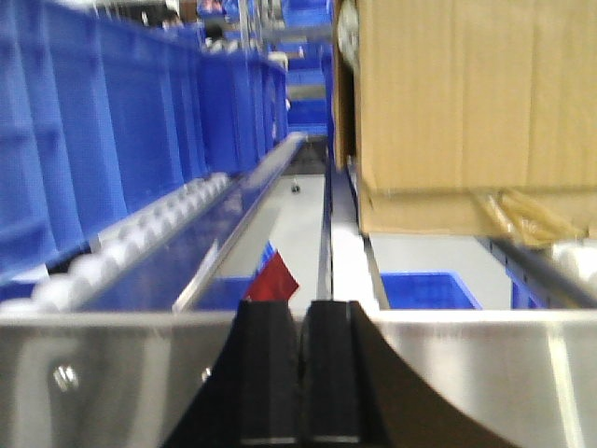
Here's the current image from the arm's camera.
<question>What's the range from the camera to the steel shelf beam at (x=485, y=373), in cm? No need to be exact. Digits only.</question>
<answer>16</answer>
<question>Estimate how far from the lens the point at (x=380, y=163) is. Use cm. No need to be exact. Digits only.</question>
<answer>32</answer>
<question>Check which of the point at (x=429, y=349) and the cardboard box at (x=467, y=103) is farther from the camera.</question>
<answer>cardboard box at (x=467, y=103)</answer>
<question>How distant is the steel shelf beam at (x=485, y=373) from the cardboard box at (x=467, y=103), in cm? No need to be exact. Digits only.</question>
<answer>20</answer>
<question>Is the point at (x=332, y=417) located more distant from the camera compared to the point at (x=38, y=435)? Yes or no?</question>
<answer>No.</answer>
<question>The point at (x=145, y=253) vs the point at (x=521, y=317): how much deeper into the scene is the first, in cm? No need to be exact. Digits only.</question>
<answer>20</answer>
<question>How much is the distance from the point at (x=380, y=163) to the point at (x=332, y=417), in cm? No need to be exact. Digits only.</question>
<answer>25</answer>
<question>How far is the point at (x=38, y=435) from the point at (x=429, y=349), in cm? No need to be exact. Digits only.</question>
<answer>16</answer>
